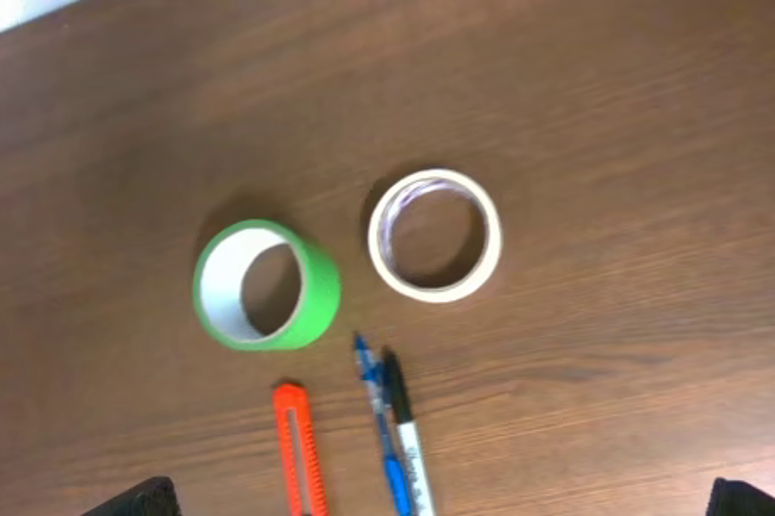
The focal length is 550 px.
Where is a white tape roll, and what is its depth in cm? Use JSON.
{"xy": [429, 180], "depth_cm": 39.3}
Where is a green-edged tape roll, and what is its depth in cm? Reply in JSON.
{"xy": [248, 238], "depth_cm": 39.7}
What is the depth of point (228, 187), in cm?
44.5
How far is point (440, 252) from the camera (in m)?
0.406
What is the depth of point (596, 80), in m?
0.398
